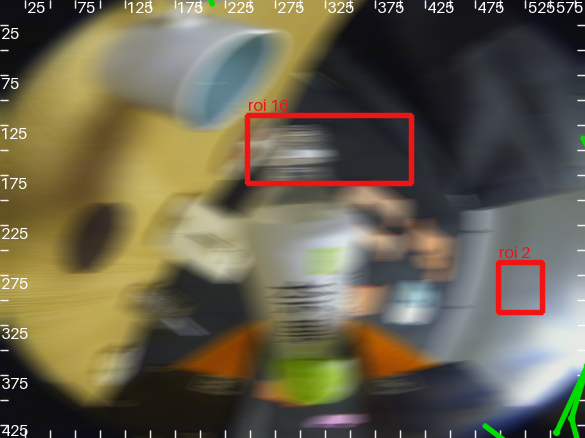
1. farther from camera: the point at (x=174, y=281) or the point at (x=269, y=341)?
The point at (x=174, y=281) is the farther one.
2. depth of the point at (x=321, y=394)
Close to 0.098 m.
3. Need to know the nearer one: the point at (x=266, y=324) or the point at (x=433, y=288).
The point at (x=266, y=324) is closer.
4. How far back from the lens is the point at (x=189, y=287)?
0.539 m, roughly.
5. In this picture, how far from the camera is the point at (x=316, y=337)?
Its depth is about 0.094 m.
